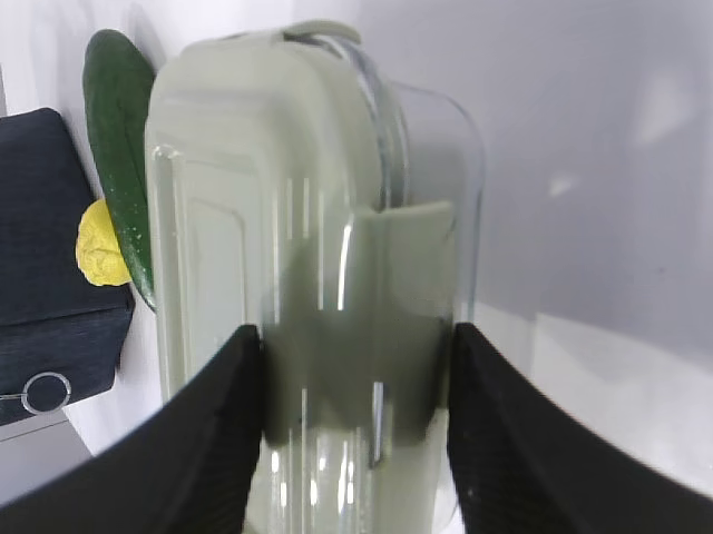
Question: For the log: distance between the spot at [531, 62] and the spot at [506, 289]? Use cm.
Answer: Going straight from the spot at [531, 62] to the spot at [506, 289] covers 5.5 cm.

Question: For the log: distance between the spot at [472, 21] and the spot at [474, 448]? Use cm.
Answer: Going straight from the spot at [472, 21] to the spot at [474, 448] covers 10.1 cm.

Question: For the log: distance between the spot at [22, 249] and the spot at [32, 100]? Use cm.
Answer: Going straight from the spot at [22, 249] to the spot at [32, 100] covers 32.3 cm.

Question: distance from camera to the spot at [472, 21]? Use cm.
Answer: From where the picture was taken, the spot at [472, 21] is about 13.7 cm away.

Question: what's the gap in depth from the spot at [293, 494] to the spot at [22, 249]
Use cm.
Answer: The depth gap between the spot at [293, 494] and the farther spot at [22, 249] is 27.4 cm.

